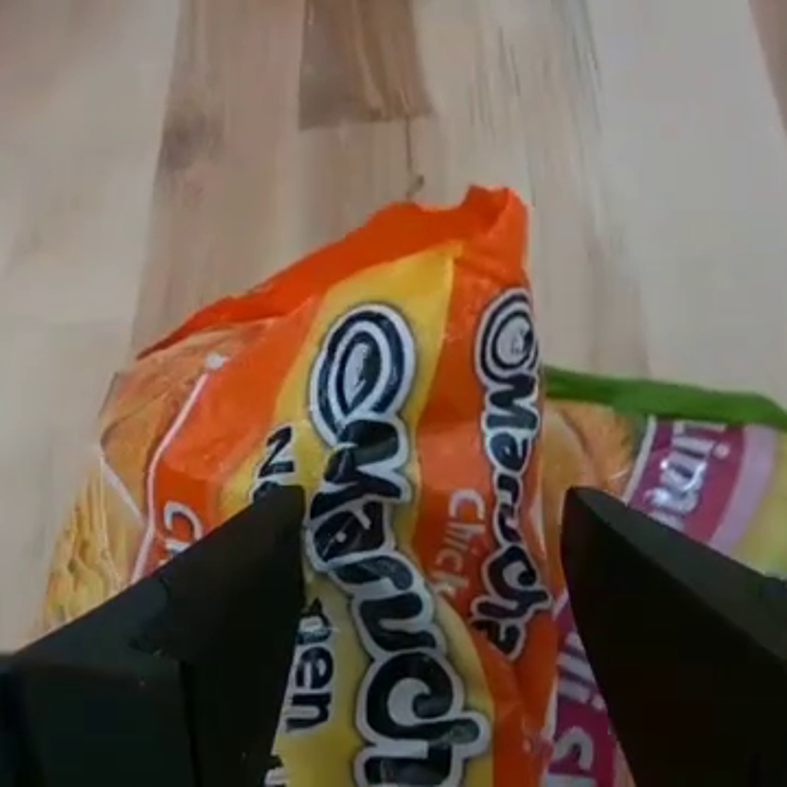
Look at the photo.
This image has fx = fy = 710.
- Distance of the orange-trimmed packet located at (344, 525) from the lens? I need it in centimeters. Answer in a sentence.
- That's 10.4 centimetres.
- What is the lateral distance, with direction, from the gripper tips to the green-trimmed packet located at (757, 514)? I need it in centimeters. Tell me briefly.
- Looks like 5.5 centimetres to the right.
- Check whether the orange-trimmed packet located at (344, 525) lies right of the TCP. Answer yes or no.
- no
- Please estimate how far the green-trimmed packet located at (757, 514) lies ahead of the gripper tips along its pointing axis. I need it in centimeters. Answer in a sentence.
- I'd say 1.0 centimetres.
